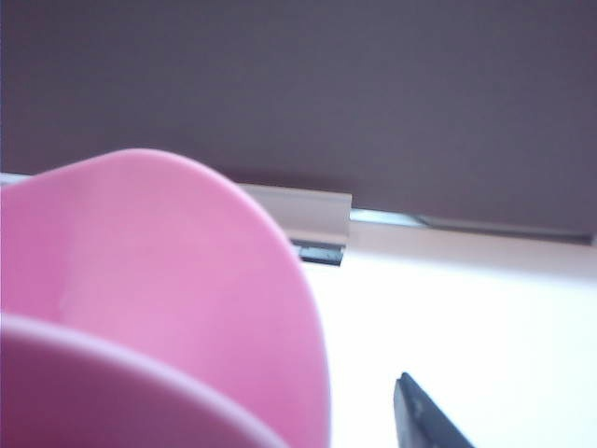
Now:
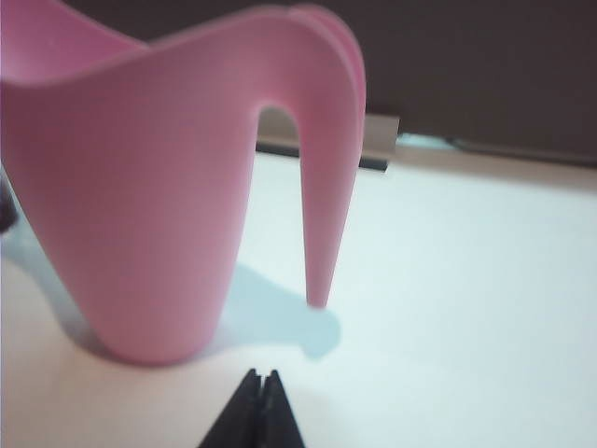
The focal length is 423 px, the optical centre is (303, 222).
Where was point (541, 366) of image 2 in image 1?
out of view
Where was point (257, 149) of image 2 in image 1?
hidden
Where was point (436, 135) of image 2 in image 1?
[396, 212]
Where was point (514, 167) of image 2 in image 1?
[490, 246]
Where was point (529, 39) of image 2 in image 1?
[496, 101]
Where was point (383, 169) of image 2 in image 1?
[338, 263]
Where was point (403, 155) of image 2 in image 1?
[359, 234]
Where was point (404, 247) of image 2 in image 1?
[385, 413]
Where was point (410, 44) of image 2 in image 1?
[358, 108]
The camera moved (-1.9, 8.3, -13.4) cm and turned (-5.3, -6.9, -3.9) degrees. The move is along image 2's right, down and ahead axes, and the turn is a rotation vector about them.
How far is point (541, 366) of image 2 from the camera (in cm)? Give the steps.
Same point in image 1: out of view, so can't triangulate
Depth by eye ≈ 29.7 cm
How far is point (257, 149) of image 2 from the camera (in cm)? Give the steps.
Same point in image 1: hidden, so can't triangulate
Depth by eye ≈ 68.4 cm
